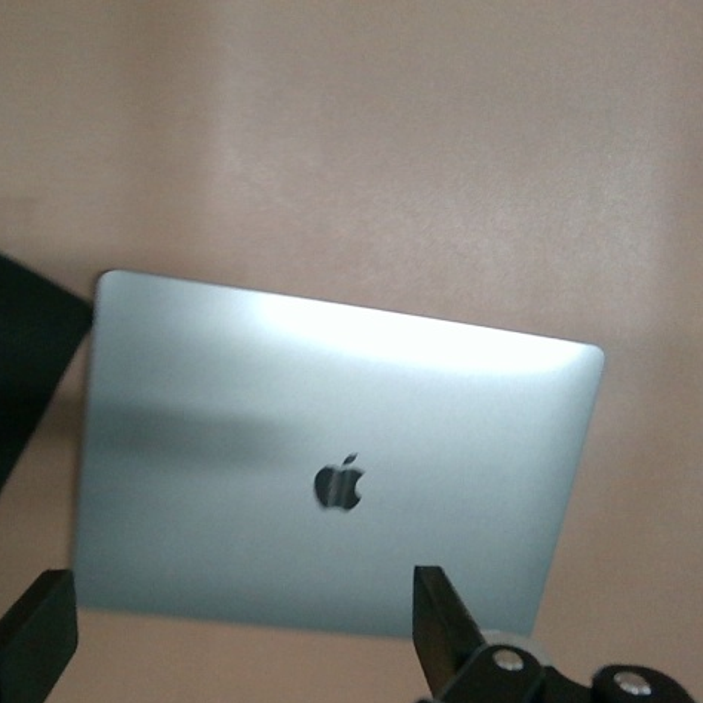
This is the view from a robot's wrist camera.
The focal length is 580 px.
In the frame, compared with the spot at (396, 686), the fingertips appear higher.
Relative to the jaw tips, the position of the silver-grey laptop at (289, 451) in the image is higher.
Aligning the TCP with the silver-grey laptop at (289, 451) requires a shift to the right.
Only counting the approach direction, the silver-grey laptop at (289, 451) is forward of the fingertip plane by 181mm.
